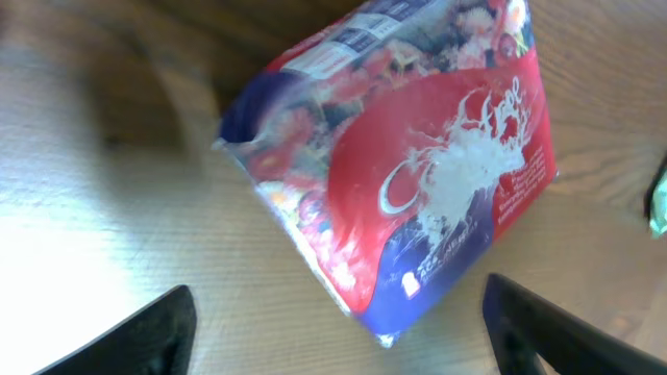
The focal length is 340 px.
What's the range from the camera to pixel (354, 285)? I need it in cm. Answer: 11.8
Which has the lower depth value, pixel (590, 194) or the packet seen at (417, 177)? Answer: packet seen at (417, 177)
Quick one: depth of pixel (384, 177)? I need it in cm. Answer: 10.9
How far into the scene is pixel (152, 71), counting from the camera? I need it in cm. Answer: 11.8
